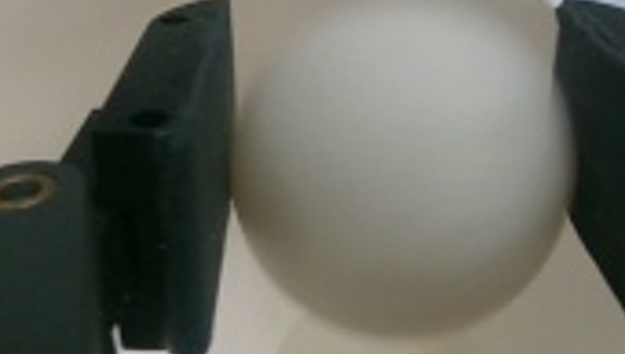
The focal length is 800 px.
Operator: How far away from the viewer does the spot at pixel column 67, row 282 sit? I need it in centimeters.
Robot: Approximately 6.5 centimeters.
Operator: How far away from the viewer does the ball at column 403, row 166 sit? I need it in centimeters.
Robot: Approximately 9.4 centimeters.
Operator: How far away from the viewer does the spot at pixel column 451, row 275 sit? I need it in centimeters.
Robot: Approximately 9.4 centimeters.
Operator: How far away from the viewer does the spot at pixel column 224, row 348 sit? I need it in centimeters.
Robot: Approximately 23.5 centimeters.
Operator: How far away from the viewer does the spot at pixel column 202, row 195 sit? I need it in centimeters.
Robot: Approximately 8.7 centimeters.
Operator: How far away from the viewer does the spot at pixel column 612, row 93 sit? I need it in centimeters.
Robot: Approximately 9.3 centimeters.
